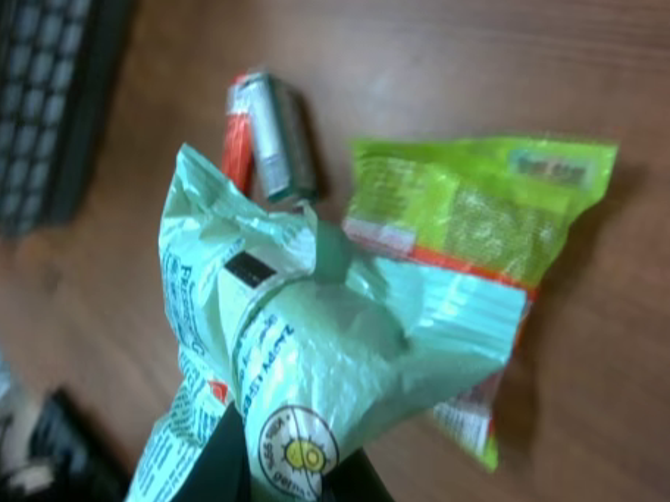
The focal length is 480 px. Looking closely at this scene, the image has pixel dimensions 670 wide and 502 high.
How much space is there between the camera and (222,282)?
86mm

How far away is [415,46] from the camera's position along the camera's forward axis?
30.8cm

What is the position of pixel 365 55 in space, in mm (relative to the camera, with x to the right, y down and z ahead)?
(20, -134, 326)

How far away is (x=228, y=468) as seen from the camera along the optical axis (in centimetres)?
6.3

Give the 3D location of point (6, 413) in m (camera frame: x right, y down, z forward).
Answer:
(-1.636, 0.812, 2.214)

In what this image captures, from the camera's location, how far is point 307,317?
0.08 meters

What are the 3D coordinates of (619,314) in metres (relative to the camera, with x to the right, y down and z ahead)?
(0.139, 0.031, 0.248)

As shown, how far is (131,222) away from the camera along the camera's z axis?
46.5 cm

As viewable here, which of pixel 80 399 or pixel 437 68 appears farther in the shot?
pixel 80 399

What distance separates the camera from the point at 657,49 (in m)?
0.24

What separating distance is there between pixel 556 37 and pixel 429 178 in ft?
0.32

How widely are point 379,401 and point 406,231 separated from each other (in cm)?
22.0

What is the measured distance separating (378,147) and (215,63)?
0.20m

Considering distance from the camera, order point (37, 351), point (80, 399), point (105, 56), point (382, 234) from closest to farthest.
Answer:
point (382, 234) < point (105, 56) < point (80, 399) < point (37, 351)

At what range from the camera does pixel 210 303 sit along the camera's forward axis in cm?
8.8

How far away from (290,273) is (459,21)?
10.44 inches

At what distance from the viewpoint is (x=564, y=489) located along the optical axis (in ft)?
0.85

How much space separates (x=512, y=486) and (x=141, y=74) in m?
0.47

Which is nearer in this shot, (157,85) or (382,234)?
(382,234)

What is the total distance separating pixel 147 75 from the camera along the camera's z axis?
45.6cm

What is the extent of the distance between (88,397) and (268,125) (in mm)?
380

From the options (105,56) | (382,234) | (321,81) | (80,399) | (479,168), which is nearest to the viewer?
(479,168)

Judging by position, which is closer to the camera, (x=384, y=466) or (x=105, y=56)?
(x=384, y=466)
